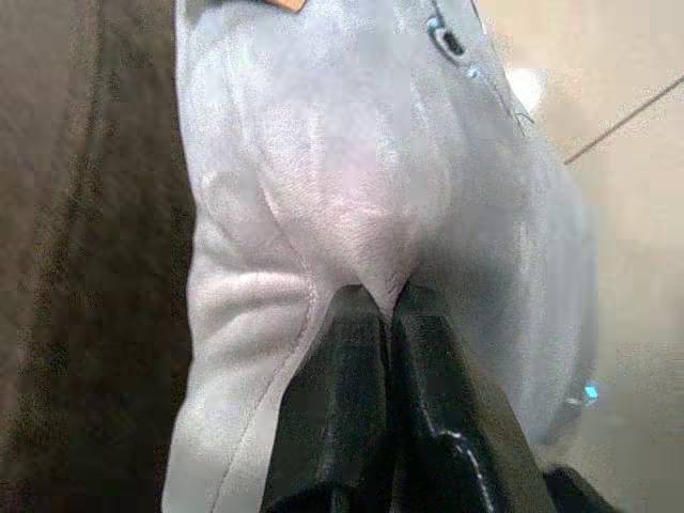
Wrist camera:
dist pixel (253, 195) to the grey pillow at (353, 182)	2.8 cm
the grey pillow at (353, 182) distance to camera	9.2 cm
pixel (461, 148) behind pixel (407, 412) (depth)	4.4 cm
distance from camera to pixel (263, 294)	11.1 cm
